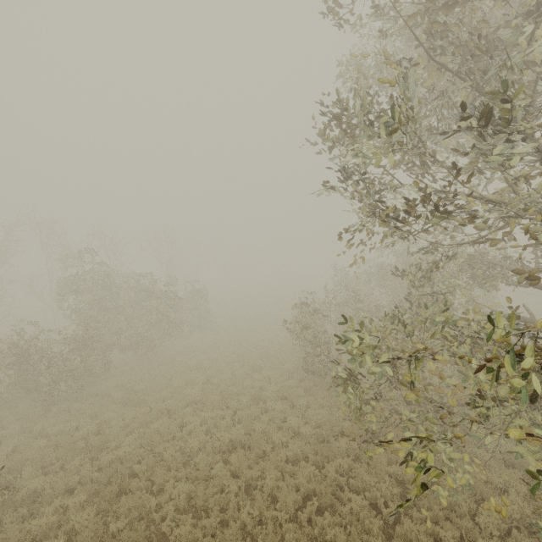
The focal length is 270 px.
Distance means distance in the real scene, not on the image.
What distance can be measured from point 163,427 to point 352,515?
7442 millimetres

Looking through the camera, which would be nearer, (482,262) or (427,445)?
(427,445)

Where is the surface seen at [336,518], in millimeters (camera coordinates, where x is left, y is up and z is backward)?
(-1774, -6695, -7324)

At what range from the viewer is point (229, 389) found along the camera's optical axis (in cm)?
1441

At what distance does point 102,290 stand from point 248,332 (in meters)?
12.2

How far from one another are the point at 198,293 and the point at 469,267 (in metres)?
20.2

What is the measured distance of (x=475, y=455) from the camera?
28.6 ft

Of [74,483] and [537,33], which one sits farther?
[74,483]

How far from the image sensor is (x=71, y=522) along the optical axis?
7.22m

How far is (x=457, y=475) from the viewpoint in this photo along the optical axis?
18.9 feet

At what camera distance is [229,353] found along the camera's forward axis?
744 inches

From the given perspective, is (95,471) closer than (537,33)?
No

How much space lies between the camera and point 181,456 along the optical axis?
31.9 feet

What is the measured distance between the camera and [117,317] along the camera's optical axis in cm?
1744

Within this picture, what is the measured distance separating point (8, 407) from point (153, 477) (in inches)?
415

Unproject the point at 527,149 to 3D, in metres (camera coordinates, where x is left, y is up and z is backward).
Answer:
(-3.11, 1.48, -3.29)

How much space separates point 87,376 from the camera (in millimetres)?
15406

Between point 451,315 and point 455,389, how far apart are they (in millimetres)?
1332

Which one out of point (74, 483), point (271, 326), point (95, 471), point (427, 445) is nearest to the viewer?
point (427, 445)

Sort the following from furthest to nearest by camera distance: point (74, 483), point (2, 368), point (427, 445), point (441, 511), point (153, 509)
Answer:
point (2, 368), point (74, 483), point (153, 509), point (441, 511), point (427, 445)

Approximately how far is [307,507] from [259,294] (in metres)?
34.9

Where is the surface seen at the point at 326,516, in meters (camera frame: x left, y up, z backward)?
(-1.49, -6.57, -7.26)
